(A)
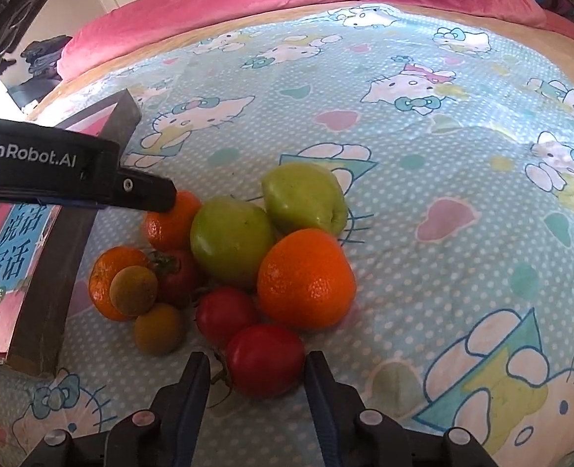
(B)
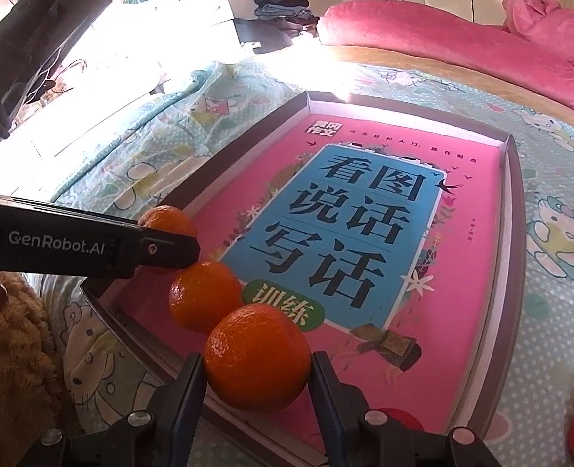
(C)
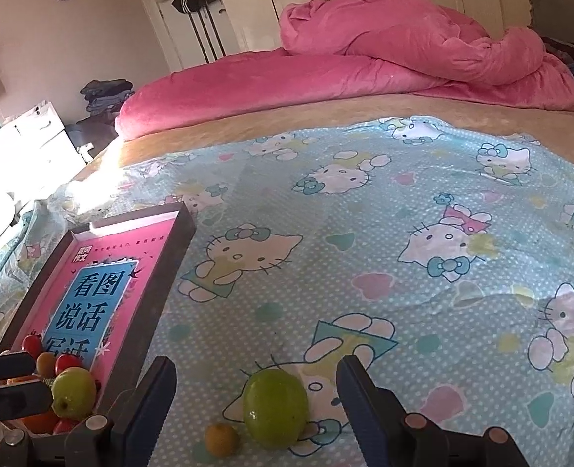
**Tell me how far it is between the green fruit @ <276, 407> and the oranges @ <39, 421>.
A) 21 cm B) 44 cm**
A

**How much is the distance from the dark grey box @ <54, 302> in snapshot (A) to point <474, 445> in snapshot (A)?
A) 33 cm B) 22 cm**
B

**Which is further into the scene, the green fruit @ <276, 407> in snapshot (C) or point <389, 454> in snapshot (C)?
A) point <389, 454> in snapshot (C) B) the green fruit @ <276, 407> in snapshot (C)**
B

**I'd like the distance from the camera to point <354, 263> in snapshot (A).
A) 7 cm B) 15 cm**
B

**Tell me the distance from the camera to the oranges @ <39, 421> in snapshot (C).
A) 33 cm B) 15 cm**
B

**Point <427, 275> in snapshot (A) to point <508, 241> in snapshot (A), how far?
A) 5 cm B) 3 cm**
A

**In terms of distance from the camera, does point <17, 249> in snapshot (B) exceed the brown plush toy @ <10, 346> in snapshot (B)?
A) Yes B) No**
B

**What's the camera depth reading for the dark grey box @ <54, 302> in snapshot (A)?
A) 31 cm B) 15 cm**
B

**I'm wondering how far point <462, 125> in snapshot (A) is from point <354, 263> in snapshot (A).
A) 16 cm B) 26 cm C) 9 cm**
A

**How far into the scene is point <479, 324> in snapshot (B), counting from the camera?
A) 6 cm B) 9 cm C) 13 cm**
C

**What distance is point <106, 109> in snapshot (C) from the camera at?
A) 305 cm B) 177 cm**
B

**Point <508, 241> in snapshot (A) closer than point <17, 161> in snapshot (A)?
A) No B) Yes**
A

